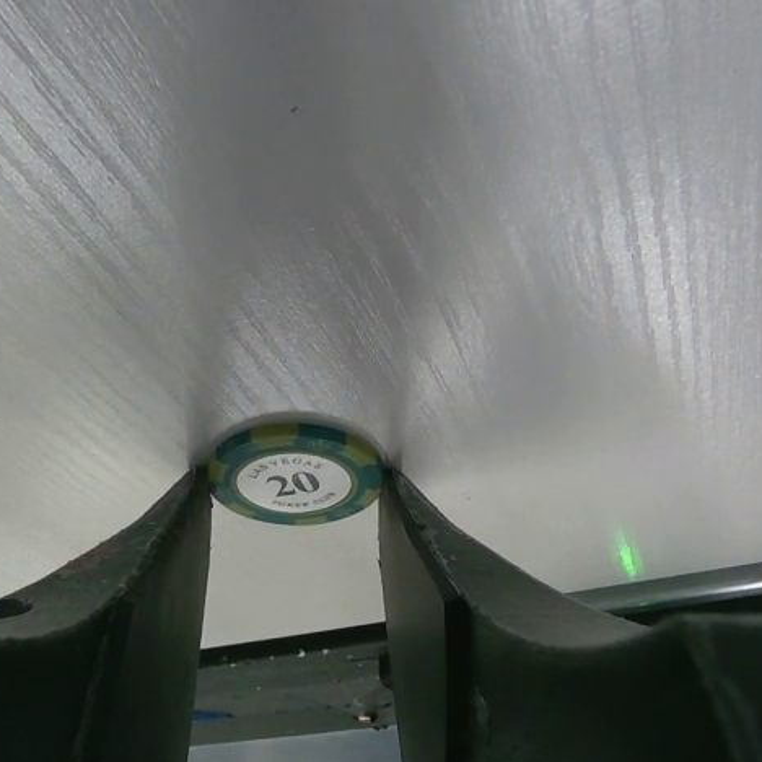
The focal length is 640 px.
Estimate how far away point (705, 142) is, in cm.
8.0
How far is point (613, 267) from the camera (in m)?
0.096
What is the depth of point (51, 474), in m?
0.144
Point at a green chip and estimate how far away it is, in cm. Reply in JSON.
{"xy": [279, 472], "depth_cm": 13.8}
